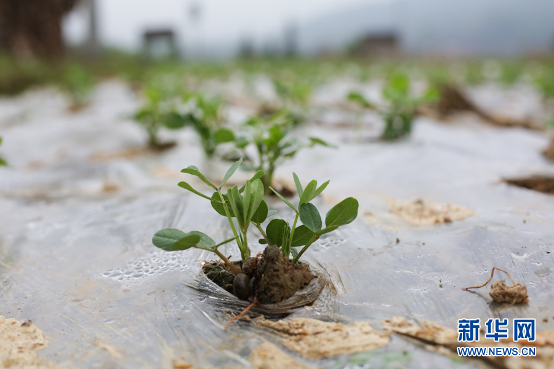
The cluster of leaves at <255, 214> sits 0.299 m from the camera.
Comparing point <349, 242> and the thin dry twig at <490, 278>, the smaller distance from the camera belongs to the thin dry twig at <490, 278>.
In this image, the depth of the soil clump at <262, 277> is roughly 0.281 m.
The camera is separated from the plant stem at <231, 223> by 0.292 m.
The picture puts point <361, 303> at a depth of 0.283 m.
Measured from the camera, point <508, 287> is 0.275 m away.
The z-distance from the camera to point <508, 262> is 0.311 m.
